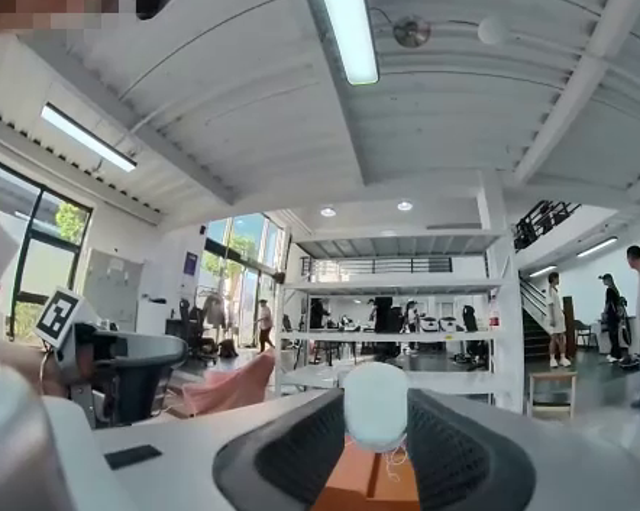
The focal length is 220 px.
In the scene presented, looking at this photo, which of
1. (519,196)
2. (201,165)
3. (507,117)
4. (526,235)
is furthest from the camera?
(526,235)

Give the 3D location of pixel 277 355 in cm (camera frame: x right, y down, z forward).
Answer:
(-39.7, 84.7, 181.2)

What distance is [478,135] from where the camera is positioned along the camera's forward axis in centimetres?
173.7

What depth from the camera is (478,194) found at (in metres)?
2.192

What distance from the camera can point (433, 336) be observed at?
4.666 ft

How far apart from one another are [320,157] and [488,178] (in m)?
1.997

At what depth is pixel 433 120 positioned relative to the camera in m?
1.763

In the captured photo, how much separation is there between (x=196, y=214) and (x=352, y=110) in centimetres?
313.0

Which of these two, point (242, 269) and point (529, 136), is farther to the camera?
point (242, 269)

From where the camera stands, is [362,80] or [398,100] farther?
[398,100]

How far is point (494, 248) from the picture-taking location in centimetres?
174.8

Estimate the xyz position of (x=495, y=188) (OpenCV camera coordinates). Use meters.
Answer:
(1.950, -0.844, 1.974)

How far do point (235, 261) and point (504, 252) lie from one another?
21.295 ft

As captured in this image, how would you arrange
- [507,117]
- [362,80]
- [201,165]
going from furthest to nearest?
[201,165] → [507,117] → [362,80]

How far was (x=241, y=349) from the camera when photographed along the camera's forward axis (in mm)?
6018

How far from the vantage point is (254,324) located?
6990mm

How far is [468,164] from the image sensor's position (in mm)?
2149

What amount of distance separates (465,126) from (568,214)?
12.826 feet

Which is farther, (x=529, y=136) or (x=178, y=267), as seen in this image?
(x=178, y=267)

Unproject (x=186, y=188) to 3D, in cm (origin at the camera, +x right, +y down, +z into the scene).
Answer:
(-212.6, -106.0, 335.2)

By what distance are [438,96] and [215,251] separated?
585.5 cm

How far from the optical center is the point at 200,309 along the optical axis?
4940mm

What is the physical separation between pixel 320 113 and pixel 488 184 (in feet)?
6.488
